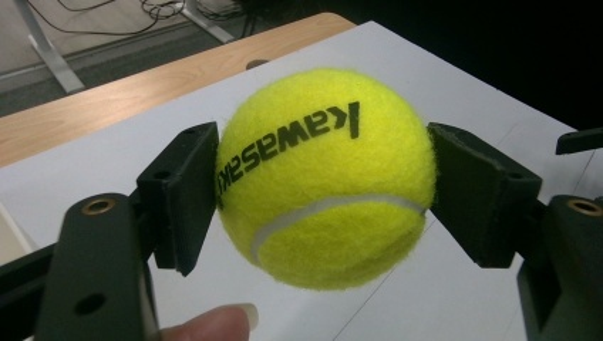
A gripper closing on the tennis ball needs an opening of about 6.6 cm.
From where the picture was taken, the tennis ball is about 7.7 cm away.
